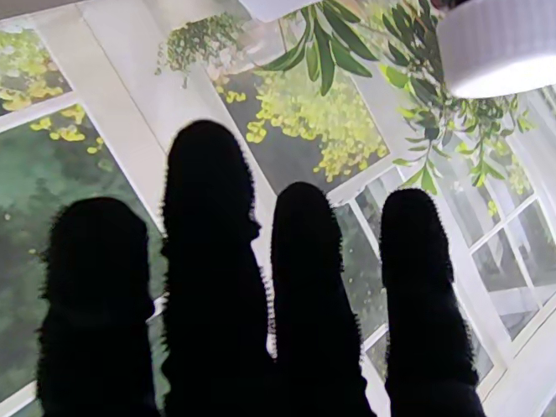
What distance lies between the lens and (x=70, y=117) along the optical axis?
17.25 inches

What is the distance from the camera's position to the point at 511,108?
801 mm

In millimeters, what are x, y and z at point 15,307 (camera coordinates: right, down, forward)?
(-216, 82, 387)

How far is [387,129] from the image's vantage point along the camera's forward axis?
64.5 centimetres

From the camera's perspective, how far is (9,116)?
1.361ft

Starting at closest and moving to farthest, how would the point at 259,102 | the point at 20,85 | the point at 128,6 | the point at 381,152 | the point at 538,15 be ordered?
the point at 538,15 < the point at 20,85 < the point at 128,6 < the point at 259,102 < the point at 381,152

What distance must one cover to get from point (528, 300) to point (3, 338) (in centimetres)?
74.5

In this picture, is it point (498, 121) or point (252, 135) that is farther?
point (498, 121)

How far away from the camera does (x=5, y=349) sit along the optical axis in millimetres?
378

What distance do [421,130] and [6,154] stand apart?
530 millimetres

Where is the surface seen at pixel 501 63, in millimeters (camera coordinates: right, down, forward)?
(48, -31, 96)

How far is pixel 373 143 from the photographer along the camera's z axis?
0.628 m

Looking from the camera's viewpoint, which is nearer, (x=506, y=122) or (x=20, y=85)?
(x=20, y=85)

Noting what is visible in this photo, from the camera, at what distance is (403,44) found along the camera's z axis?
0.698 metres

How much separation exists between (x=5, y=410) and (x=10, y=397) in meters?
0.010

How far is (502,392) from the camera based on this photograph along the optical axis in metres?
0.692

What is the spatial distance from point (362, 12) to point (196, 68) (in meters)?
0.295

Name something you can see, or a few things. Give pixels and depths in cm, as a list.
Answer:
- white cap [514, 38]: 9.4 cm
